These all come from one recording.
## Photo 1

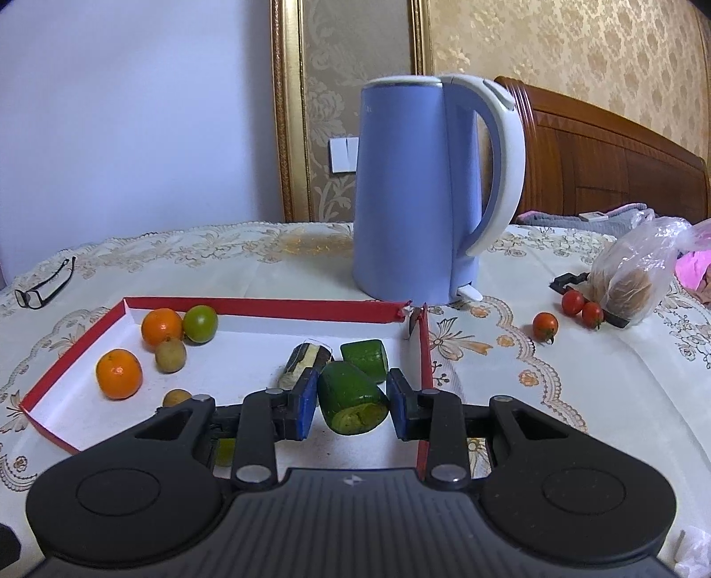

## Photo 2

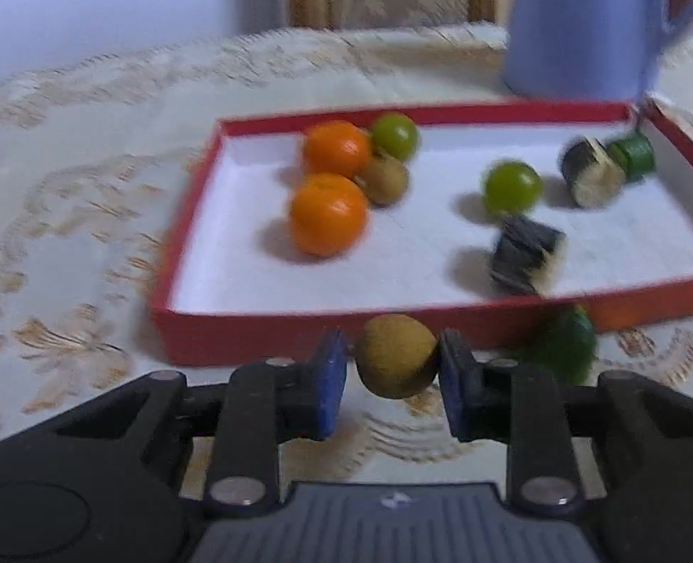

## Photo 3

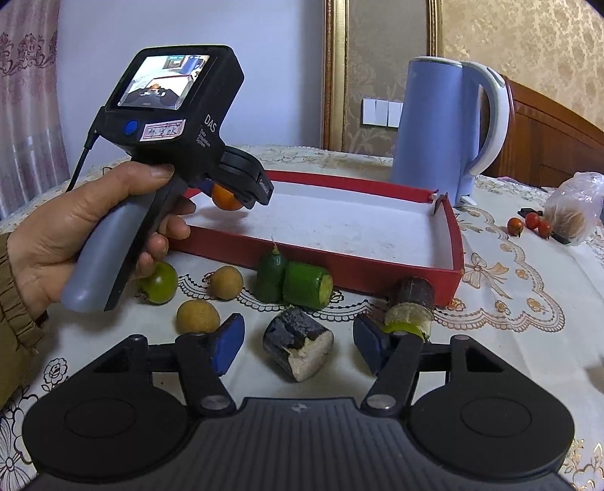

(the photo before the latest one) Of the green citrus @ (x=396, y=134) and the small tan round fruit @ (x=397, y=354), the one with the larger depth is the green citrus.
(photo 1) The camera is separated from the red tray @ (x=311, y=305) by 29.0 cm.
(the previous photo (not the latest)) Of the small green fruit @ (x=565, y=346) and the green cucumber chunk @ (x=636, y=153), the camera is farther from the green cucumber chunk.
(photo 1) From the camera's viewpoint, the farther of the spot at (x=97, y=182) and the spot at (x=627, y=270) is the spot at (x=97, y=182).
